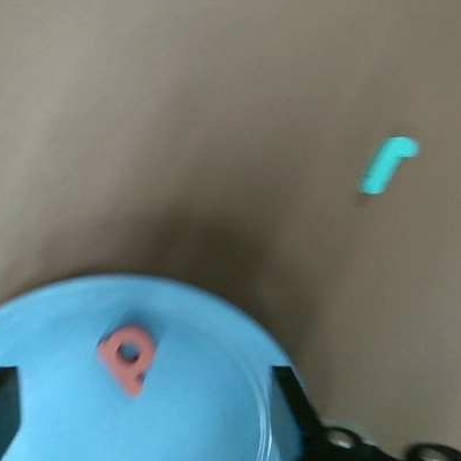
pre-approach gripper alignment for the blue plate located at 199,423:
2.3 cm right, then 5.3 cm down
